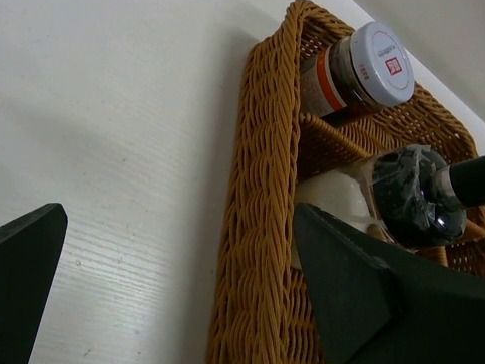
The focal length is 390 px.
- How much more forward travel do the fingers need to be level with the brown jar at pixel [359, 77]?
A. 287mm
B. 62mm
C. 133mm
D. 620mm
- C
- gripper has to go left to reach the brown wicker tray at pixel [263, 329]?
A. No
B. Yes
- A
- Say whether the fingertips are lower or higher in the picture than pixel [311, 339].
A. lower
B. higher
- B
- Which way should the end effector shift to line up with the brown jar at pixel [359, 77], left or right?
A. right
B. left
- A
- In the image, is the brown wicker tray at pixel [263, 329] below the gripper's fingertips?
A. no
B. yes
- B
